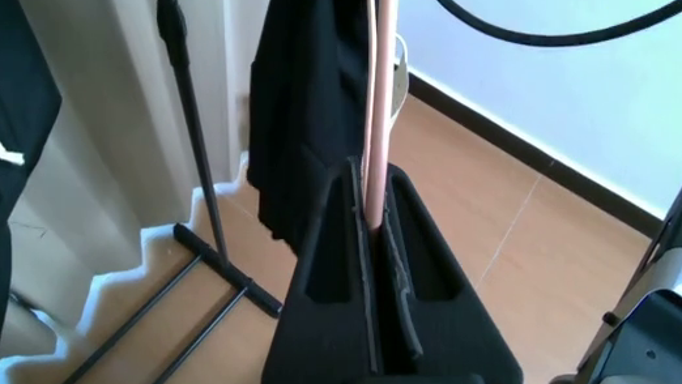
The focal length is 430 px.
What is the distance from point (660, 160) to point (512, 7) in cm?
63.5

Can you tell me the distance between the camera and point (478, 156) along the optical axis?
63.35 inches

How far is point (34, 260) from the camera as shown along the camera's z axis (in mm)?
852

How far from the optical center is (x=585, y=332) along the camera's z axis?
4.100 ft

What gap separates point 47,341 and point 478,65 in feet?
4.960

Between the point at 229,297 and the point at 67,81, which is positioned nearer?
the point at 67,81

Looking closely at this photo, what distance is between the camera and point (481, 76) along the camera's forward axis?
4.940 feet

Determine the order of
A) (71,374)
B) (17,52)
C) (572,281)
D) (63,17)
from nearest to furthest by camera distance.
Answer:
1. (17,52)
2. (63,17)
3. (71,374)
4. (572,281)

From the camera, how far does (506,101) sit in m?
1.499

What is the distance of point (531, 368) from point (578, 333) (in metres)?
0.202

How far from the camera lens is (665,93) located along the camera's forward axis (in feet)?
3.752

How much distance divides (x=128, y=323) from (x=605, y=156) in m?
1.503

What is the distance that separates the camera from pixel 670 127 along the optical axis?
119.1cm

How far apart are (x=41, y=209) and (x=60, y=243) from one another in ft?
0.441

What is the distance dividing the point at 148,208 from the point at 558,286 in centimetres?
123.7

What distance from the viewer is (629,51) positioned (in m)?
1.137

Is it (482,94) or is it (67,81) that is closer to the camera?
(67,81)

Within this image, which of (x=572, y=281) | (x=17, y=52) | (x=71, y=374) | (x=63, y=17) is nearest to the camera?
(x=17, y=52)

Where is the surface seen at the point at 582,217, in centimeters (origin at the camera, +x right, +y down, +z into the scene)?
(84.1, 8.9, 148.9)

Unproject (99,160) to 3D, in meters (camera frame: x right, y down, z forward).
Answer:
(-0.514, -0.068, 0.889)

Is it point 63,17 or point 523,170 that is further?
point 523,170

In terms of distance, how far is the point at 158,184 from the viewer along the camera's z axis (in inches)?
41.41

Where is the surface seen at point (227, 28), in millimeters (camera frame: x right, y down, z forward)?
(-241, -349, 895)
